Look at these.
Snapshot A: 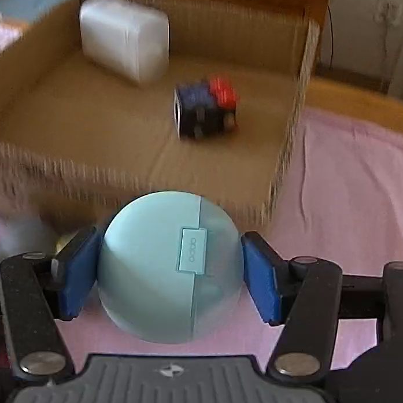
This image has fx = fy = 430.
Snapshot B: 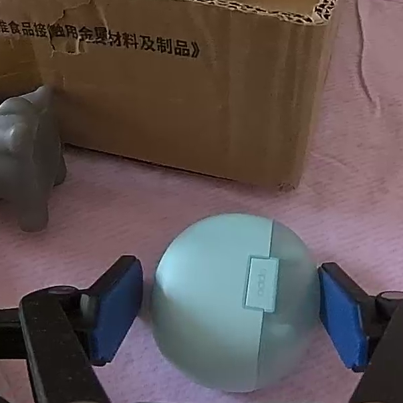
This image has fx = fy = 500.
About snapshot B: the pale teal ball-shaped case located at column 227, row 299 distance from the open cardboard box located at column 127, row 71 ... 3.2 in
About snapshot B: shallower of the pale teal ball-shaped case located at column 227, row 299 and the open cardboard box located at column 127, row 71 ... the pale teal ball-shaped case
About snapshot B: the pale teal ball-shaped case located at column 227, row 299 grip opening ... 1.7 in
